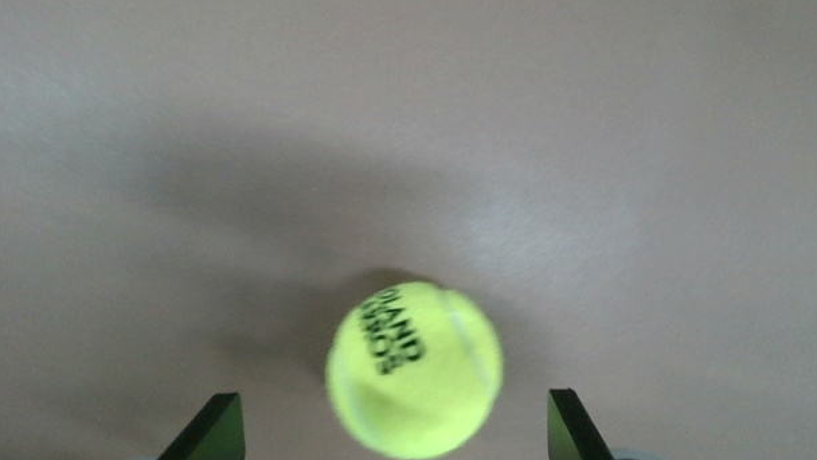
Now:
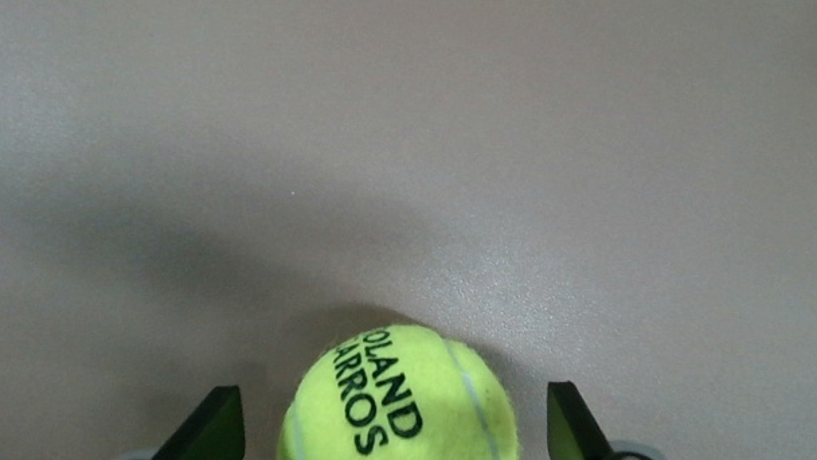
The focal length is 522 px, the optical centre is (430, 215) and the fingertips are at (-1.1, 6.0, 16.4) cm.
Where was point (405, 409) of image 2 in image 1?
[412, 342]
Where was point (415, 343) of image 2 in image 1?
[418, 295]
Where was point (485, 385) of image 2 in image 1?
[470, 320]
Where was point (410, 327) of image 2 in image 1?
[414, 283]
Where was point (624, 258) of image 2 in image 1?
[590, 205]
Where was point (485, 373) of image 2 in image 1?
[473, 310]
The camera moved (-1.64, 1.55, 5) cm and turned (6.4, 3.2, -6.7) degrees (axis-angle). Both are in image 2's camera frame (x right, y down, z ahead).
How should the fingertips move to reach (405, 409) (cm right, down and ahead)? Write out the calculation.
Same point in image 1: (412, 342)
Lens distortion: small
With the camera's turn undone = (412, 342) rotated by (-6.4, -3.2, 6.7) degrees = (363, 401)
Parallax in x = 363 - 405 = -42 px
Pixels from centre = 363 - 430 = -67 px
Depth = (focal length × move right - pixels from centre × move ahead) / parallax = (522 × (-1.64) - (-67) × 5) / (-42) = (-856.08 - (-335)) / (-42) = -521.08 / (-42) = 12.4 cm
Right of the camera = (x - centre x) × depth / focal length = (405 - 430) × 12.4 / 522 = -0.6 cm
Down from the camera = (y - centre y) × depth / focal length = (409 - 215) × 12.4 / 522 = 4.6 cm
From the fingertips = (right, down, depth) - fingertips = (-0.6, 4.6, 12.4) - (-1.1, 6.0, 16.4) = (0.5, -1.4, -4.0) cm
Between the fingers? maybe
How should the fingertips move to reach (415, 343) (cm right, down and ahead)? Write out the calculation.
Same point in image 1: (418, 295)
Lens distortion: small
With the camera's turn undone = (418, 295) rotated by (-6.4, -3.2, 6.7) degrees = (375, 352)
Parallax in x = 375 - 415 = -40 px
Pixels from centre = 375 - 430 = -55 px
Depth = (focal length × move right - pixels from centre × move ahead) / parallax = (522 × (-1.64) - (-55) × 5) / (-40) = (-856.08 - (-275)) / (-40) = -581.08 / (-40) = 14.5 cm
Right of the camera = (x - centre x) × depth / focal length = (415 - 430) × 14.5 / 522 = -0.4 cm
Down from the camera = (y - centre y) × depth / focal length = (343 - 215) × 14.5 / 522 = 3.6 cm
From the fingertips = (right, down, depth) - fingertips = (-0.4, 3.6, 14.5) - (-1.1, 6.0, 16.4) = (0.7, -2.4, -1.9) cm
Between the fingers? no
